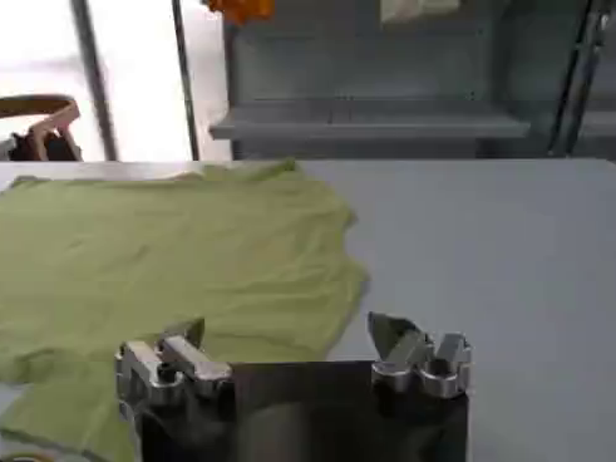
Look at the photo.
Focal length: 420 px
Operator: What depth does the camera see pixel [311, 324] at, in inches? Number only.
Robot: 12.7
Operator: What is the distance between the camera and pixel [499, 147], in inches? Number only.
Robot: 57.3
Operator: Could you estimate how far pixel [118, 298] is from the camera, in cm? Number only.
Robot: 35.8
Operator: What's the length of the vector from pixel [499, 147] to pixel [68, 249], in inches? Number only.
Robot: 55.1
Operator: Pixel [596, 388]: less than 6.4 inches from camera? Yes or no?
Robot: No.
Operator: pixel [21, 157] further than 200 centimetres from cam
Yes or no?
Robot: No.
